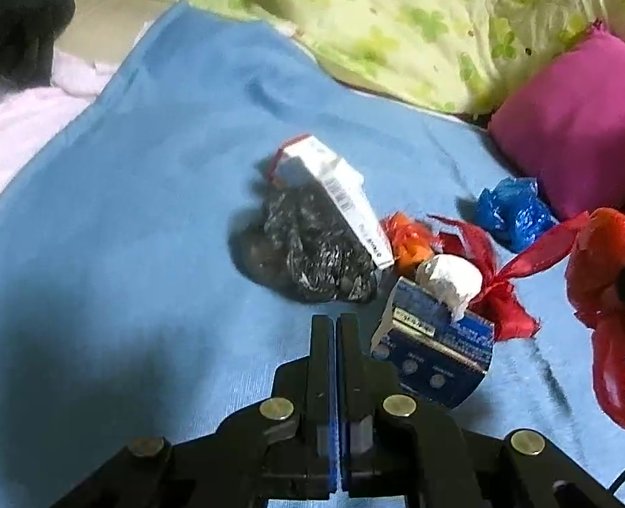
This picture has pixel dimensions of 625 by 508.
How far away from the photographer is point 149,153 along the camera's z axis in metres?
0.414

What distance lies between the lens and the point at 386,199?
470 millimetres

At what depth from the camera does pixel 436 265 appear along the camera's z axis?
321 mm

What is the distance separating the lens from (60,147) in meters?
0.379

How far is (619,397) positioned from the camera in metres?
0.153

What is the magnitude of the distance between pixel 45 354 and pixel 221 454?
233 mm

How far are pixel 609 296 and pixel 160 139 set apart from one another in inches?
17.69

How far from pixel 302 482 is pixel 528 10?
1047mm

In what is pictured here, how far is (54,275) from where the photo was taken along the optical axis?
275 mm

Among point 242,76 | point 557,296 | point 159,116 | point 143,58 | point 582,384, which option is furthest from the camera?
point 242,76

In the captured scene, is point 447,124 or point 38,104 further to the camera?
point 447,124

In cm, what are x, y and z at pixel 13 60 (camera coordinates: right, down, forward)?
(-41.3, -25.1, 40.8)

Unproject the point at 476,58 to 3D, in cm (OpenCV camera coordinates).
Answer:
(40.2, -47.2, 87.2)

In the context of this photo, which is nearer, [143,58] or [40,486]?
[40,486]

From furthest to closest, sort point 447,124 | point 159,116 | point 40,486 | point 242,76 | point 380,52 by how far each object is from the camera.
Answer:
point 380,52 → point 447,124 → point 242,76 → point 159,116 → point 40,486

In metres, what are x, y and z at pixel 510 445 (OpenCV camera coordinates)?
(0.037, 0.037, 0.065)

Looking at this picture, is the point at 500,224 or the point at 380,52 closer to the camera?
the point at 500,224

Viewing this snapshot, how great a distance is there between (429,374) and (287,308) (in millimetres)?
119

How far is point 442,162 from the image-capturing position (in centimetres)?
58.0

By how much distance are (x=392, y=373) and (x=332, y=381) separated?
15 millimetres

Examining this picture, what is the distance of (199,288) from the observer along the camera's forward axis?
310 mm

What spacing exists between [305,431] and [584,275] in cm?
16.6

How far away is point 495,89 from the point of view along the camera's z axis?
88.7 centimetres
